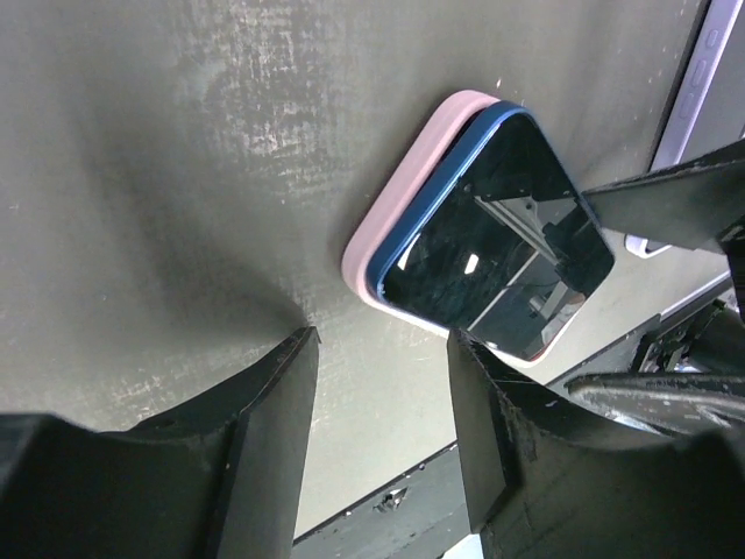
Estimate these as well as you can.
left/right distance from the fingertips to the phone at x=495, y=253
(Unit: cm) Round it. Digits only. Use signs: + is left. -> -4
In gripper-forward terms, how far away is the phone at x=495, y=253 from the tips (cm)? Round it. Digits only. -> 3
